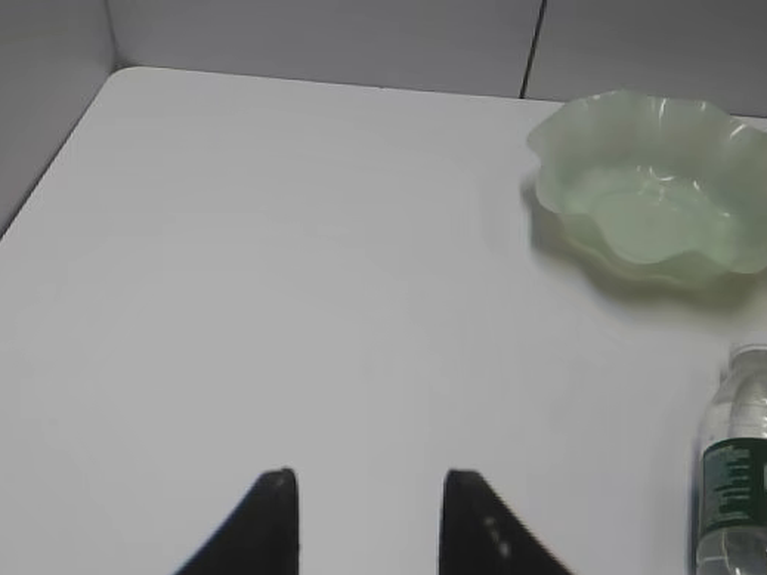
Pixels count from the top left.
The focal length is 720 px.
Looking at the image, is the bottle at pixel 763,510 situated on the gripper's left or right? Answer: right
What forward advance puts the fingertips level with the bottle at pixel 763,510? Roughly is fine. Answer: 0.18 m
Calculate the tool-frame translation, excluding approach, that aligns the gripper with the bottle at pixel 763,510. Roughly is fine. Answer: right by 0.18 m, down by 0.12 m
